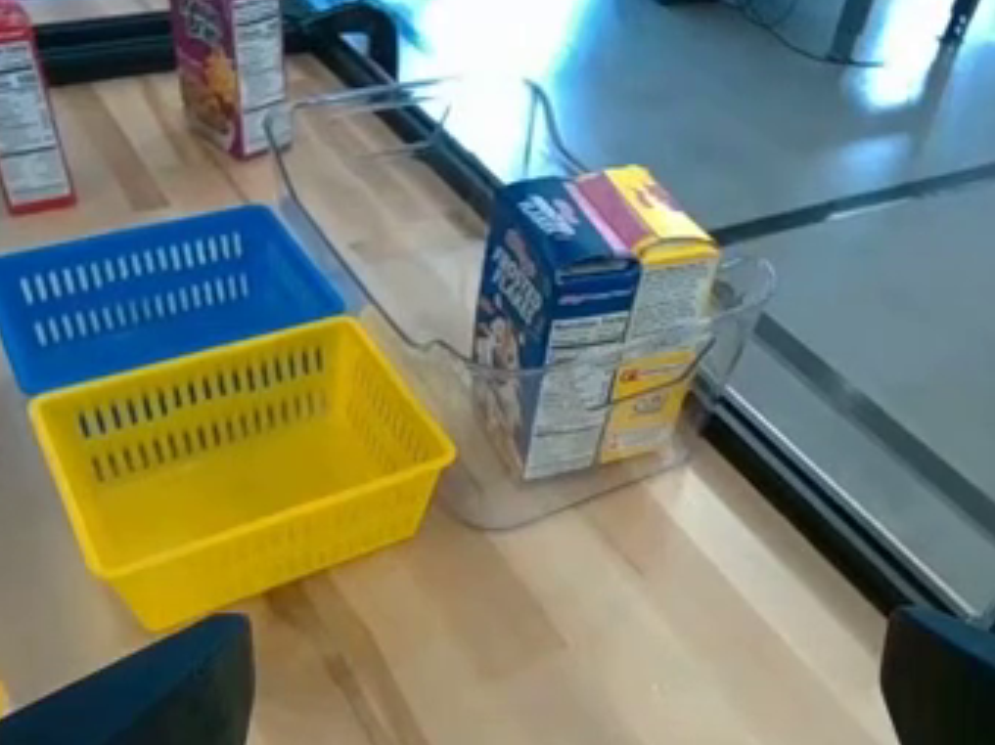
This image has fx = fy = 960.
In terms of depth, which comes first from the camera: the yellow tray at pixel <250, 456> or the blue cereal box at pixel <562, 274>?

blue cereal box

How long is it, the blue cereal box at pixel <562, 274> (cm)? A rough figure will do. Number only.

13

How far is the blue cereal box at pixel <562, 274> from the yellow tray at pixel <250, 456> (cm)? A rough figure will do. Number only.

18

